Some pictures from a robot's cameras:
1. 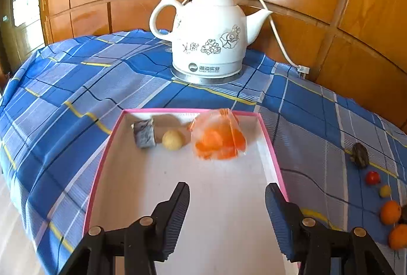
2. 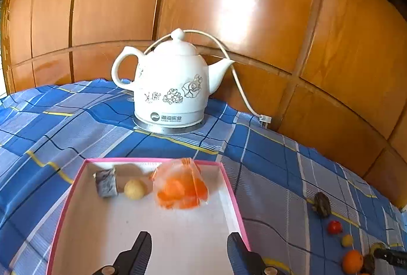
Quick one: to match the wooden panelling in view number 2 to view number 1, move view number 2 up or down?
up
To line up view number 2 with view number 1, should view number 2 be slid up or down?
up
